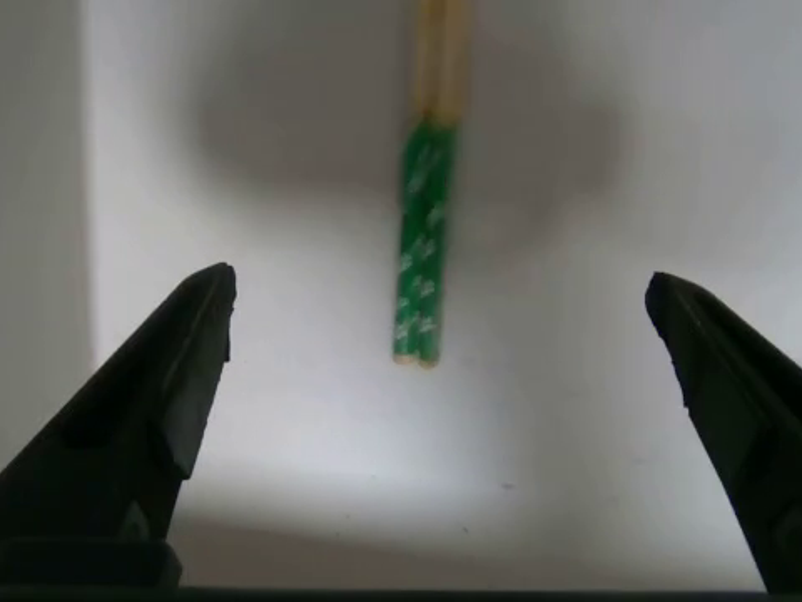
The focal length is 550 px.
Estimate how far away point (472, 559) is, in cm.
20.9
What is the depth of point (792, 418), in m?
0.080
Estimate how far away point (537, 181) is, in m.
0.154
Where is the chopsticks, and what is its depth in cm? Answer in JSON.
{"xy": [428, 251], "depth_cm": 16.4}
